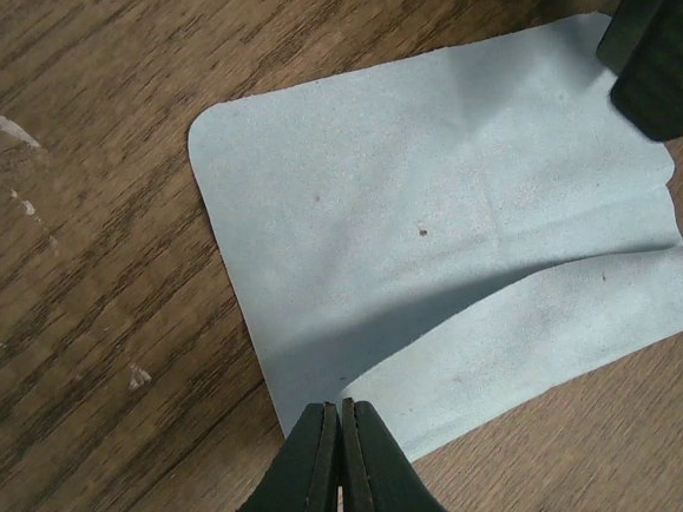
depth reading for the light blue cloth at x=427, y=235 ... 12.7 cm
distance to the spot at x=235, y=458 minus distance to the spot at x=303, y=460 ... 5.0 cm
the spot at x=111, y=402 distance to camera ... 11.0 cm
